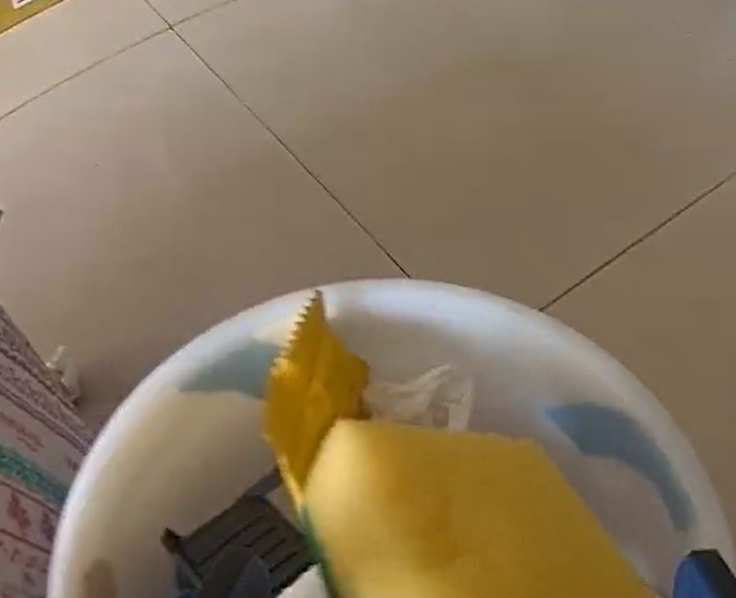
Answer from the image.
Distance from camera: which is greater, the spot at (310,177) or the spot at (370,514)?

The spot at (310,177)

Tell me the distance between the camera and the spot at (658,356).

Around 20.9 inches

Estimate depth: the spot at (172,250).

Around 23.3 inches

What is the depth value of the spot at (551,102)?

Around 27.7 inches

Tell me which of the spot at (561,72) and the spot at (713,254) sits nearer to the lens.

The spot at (713,254)

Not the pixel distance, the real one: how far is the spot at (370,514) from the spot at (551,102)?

Around 26.3 inches

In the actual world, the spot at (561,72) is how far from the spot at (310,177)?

Around 13.0 inches

